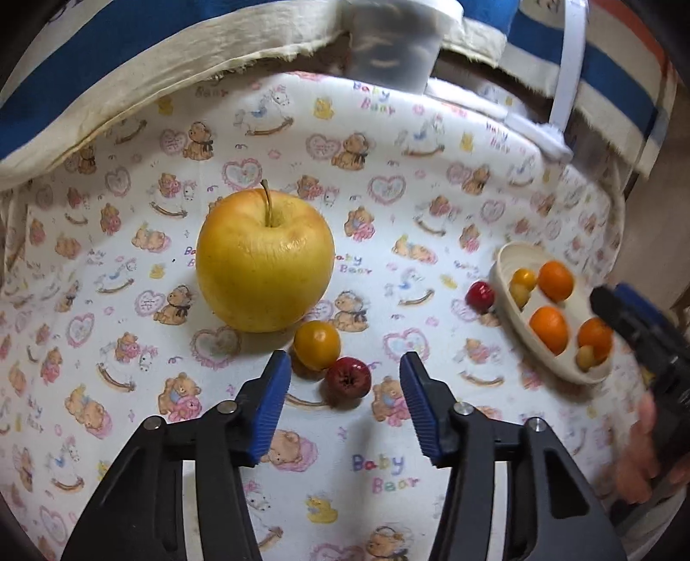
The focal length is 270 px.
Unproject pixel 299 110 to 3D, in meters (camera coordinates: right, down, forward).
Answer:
(-0.034, -0.136, 0.168)

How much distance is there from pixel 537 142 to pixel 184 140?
35.7cm

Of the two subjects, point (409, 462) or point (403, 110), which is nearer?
point (409, 462)

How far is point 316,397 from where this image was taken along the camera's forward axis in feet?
0.48

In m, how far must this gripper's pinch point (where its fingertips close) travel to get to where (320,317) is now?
0.06

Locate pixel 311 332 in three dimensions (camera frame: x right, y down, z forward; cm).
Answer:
(-1.8, 2.5, 15.0)

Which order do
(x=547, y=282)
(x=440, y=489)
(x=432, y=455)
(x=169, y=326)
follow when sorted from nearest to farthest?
(x=432, y=455), (x=440, y=489), (x=169, y=326), (x=547, y=282)

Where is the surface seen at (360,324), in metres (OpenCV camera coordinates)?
(0.012, 0.026, 0.190)

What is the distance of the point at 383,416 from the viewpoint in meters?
0.15

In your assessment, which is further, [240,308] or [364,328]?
[364,328]

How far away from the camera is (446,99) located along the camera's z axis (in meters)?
0.20

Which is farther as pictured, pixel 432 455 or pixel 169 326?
pixel 169 326

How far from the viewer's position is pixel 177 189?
194 millimetres

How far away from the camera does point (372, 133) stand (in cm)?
18.9

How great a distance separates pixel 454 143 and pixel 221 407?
254 mm

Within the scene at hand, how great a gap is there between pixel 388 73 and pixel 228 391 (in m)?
0.26

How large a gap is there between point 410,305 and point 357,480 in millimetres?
139

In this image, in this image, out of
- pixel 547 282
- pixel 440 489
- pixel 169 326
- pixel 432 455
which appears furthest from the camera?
pixel 547 282

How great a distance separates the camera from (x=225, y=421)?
0.07 meters

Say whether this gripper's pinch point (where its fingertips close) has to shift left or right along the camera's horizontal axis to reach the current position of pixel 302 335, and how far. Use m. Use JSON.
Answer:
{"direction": "left", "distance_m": 0.023}

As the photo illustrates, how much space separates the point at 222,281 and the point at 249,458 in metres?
0.09

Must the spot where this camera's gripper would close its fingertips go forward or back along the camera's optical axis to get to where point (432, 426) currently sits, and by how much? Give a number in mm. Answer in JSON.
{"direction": "back", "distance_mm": 59}

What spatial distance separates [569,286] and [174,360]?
0.39m

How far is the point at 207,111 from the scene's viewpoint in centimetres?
15.4

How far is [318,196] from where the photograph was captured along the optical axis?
0.23 metres

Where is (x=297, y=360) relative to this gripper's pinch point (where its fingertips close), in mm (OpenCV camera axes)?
(-29, 11, 32)

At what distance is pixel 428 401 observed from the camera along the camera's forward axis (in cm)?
8.1
